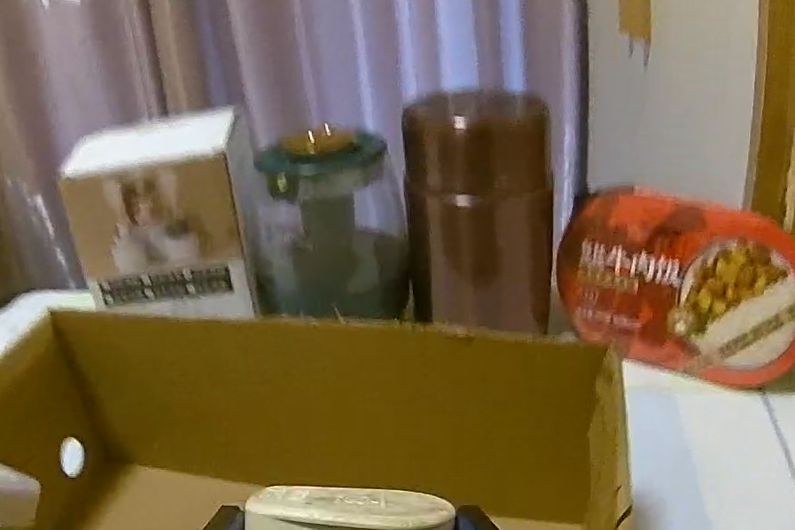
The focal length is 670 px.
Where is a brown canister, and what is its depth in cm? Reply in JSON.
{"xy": [476, 150], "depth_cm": 42.8}
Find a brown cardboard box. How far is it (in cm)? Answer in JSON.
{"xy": [185, 414], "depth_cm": 40.1}
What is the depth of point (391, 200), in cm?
49.1
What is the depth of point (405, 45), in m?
1.213
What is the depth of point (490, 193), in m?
0.442
